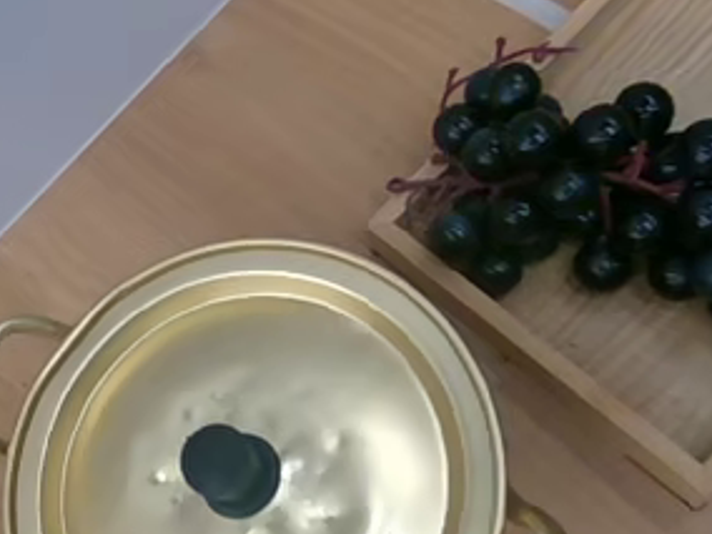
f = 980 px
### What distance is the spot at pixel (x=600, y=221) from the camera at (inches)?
Roughly 14.9 in.

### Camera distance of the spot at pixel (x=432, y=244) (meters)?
Maybe 0.380 m.

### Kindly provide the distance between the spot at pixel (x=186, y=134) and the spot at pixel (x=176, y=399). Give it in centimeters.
~17.1 cm

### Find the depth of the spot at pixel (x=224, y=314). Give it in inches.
Somewhere near 13.7 in.

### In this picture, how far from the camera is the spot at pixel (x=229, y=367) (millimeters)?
335 mm, roughly.

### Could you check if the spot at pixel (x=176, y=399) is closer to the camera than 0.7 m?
Yes.

